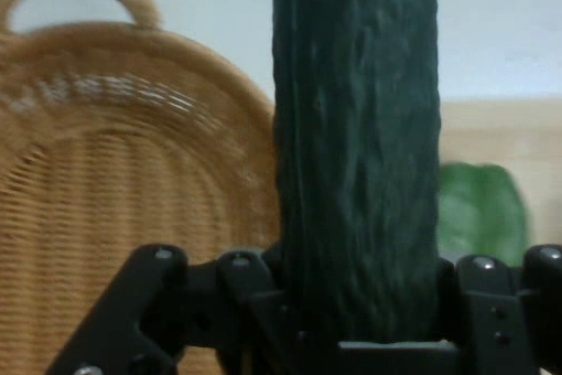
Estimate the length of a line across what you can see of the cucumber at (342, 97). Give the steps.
Real size ~ 3.1 cm
Opposite edges: (276, 99), (439, 95)
Apparent size = sqrt((439 - 276)**2 + (99 - 95)**2) = 163 px
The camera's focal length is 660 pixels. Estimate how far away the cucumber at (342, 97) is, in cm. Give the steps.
Distance from the camera = focal length * real size / apparent size = 660 * 3.1 / 163 = 12.6 cm
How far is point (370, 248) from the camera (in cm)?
12.3
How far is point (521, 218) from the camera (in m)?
0.372
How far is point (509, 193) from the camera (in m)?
0.378
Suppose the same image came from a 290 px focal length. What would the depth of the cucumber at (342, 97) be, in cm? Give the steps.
Distance from the camera = focal length * real size / apparent size = 290 * 3.1 / 163 = 5.5 cm
